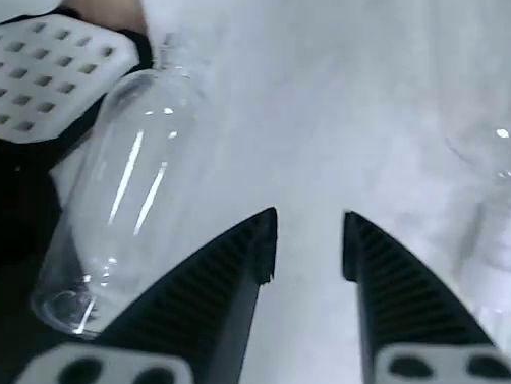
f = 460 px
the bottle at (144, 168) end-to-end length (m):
0.14
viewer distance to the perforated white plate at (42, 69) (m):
0.19
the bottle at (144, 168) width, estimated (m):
0.05
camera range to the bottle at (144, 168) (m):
0.20
